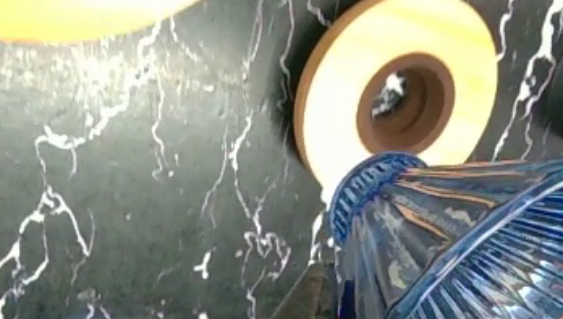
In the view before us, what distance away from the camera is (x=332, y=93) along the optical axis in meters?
0.340

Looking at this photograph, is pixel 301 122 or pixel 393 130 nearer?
pixel 301 122

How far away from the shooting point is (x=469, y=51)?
1.196 ft

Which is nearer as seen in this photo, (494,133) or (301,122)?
(301,122)

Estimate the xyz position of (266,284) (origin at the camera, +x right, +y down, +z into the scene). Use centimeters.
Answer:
(-0.8, 7.3, 40.8)

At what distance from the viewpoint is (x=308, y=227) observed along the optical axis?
40.3 cm

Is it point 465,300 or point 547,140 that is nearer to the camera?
point 465,300

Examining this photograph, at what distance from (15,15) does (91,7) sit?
1.5 centimetres

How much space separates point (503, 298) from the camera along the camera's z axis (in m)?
0.153

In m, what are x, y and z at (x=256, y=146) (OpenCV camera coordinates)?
(-0.012, -0.006, 0.366)

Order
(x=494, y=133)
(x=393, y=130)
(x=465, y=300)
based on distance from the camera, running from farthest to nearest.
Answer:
1. (x=494, y=133)
2. (x=393, y=130)
3. (x=465, y=300)

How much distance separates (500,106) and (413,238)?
1.091 feet

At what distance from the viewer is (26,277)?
34.3 centimetres

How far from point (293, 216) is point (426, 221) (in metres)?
0.275

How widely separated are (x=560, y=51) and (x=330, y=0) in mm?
173

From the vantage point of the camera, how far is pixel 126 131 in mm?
333

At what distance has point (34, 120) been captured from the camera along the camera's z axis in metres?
0.313

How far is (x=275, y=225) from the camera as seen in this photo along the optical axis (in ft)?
1.287

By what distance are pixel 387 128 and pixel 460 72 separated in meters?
0.050

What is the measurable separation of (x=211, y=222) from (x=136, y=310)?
0.061 meters

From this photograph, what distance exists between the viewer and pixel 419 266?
0.109 metres

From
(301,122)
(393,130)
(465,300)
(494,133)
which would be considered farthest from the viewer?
(494,133)

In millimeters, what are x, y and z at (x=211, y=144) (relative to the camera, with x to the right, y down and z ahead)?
(-34, -7, 354)
